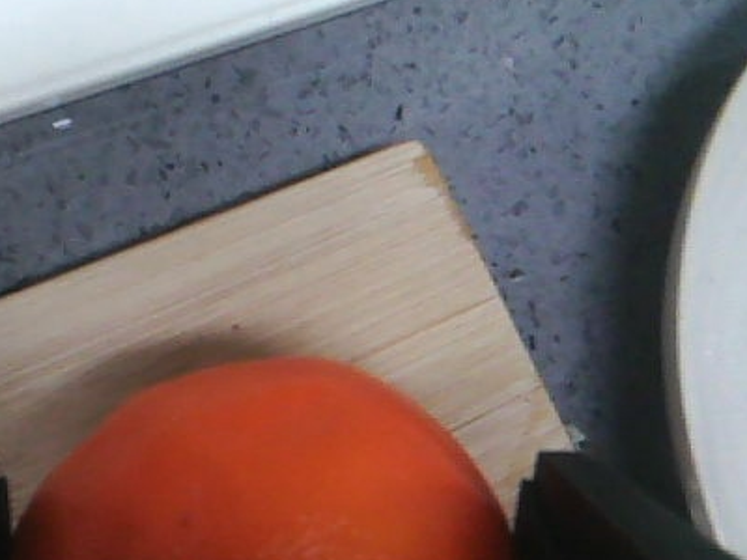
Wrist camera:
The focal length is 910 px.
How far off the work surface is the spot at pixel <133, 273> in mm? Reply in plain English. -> Its height is 16 mm.
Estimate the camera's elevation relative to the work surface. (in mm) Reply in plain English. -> The camera is at 174 mm.
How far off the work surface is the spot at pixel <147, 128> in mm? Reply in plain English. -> Its height is 0 mm.
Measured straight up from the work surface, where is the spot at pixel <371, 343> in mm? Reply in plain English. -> Its height is 16 mm.
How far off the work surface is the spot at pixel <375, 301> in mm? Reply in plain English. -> Its height is 16 mm.
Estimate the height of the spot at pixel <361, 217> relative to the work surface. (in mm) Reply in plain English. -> It's 16 mm up.
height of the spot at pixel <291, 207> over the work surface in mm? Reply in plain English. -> It's 16 mm up.
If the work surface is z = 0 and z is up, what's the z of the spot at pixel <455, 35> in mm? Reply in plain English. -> Its height is 0 mm.
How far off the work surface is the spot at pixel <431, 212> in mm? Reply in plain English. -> It's 16 mm up.
